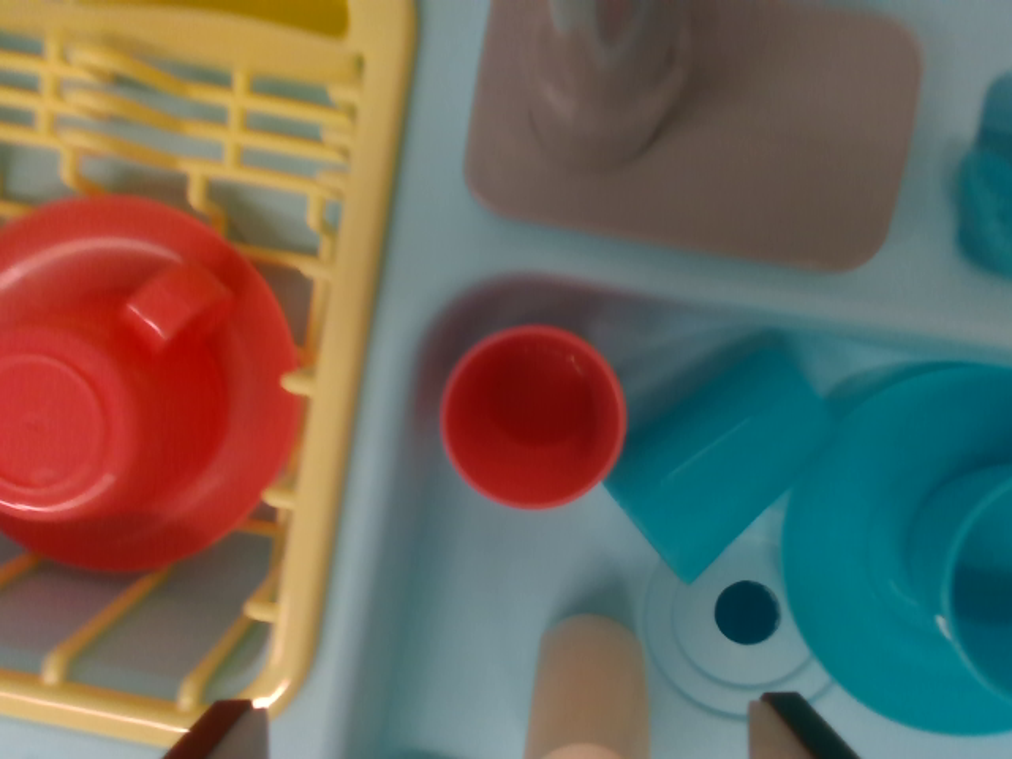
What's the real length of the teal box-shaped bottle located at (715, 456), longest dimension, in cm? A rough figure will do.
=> around 6 cm
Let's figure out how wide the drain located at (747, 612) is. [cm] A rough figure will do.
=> around 2 cm
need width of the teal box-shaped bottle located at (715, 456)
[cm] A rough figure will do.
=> around 3 cm
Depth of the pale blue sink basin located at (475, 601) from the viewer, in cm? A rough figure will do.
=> around 27 cm
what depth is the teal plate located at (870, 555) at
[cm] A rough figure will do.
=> around 26 cm
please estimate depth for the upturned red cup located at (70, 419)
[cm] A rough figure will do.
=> around 22 cm
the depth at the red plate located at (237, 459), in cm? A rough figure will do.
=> around 26 cm
